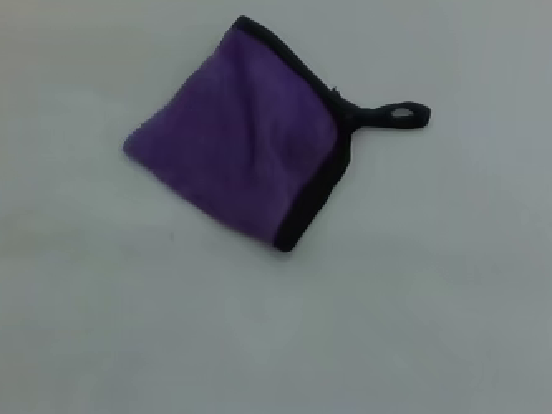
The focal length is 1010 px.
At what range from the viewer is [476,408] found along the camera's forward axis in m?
0.51

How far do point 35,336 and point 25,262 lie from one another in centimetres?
4.7

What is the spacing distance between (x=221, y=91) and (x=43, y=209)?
0.13 metres

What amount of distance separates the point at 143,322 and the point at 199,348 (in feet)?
0.11

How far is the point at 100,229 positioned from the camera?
0.56 meters

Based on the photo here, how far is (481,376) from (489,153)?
0.15 meters

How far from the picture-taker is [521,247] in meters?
0.56

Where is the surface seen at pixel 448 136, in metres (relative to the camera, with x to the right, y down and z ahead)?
(0.102, -0.041, 0.607)

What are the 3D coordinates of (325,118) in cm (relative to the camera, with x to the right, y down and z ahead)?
(2.9, -5.2, 60.1)

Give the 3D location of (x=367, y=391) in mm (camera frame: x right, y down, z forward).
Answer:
(46, 94, 510)

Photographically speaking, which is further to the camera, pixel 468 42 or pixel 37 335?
pixel 468 42

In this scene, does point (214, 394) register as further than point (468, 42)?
No

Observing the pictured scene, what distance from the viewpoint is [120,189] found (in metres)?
0.57

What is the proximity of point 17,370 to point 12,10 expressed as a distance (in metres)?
0.26

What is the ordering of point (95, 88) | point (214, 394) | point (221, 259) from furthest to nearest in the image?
1. point (95, 88)
2. point (221, 259)
3. point (214, 394)

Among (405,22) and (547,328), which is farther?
(405,22)

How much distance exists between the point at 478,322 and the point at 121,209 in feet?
0.67

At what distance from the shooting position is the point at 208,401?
0.50 m

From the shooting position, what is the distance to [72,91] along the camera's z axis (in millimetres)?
615

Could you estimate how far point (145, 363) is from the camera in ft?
1.68

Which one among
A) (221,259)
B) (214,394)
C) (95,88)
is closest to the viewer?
(214,394)

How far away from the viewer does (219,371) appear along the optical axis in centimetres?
51.2

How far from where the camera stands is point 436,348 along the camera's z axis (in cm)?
52.6
